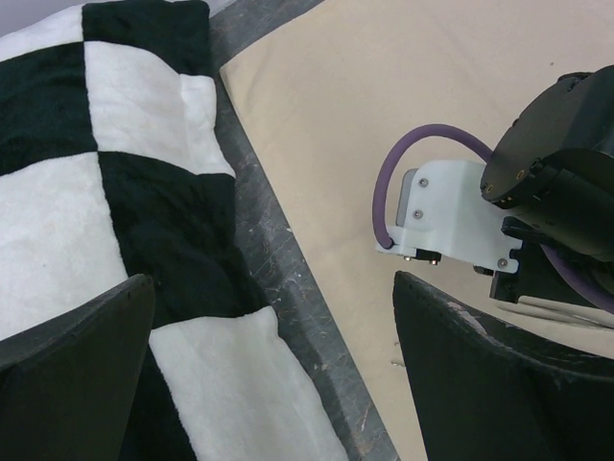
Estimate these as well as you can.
Let me know the depth of the spot at pixel (226, 83).
a. 120.2 centimeters
b. 78.8 centimeters
c. 51.6 centimeters
d. 33.8 centimeters

c. 51.6 centimeters

What's the range from the camera to the spot at pixel (375, 318)?
a. 25.1 centimeters
b. 38.3 centimeters
c. 16.5 centimeters

b. 38.3 centimeters

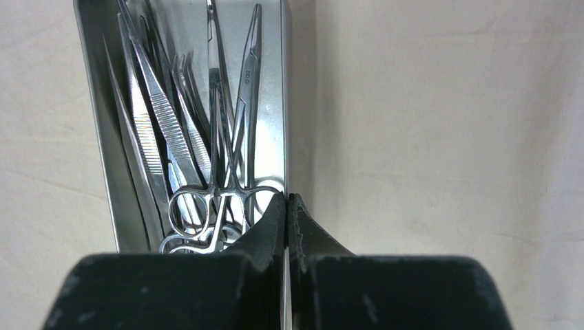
Let me know the depth of the spot at pixel (239, 71).
a. 9.7 centimeters
b. 15.1 centimeters

b. 15.1 centimeters

What's the range from the camera to the spot at pixel (182, 34)?
a. 6.9 centimeters
b. 31.2 centimeters
c. 14.7 centimeters
d. 3.2 centimeters

c. 14.7 centimeters

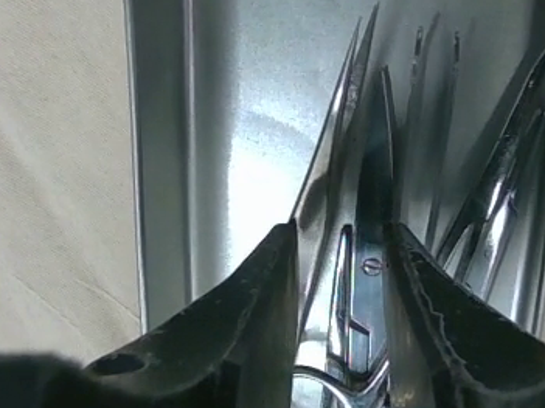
Let me know the depth of the spot at pixel (143, 165).
a. 16.5 centimeters
b. 28.4 centimeters
c. 48.7 centimeters
d. 9.6 centimeters

a. 16.5 centimeters

What's the range from the camera to the spot at pixel (429, 169)?
a. 9.0 centimeters
b. 15.1 centimeters
c. 5.3 centimeters

b. 15.1 centimeters

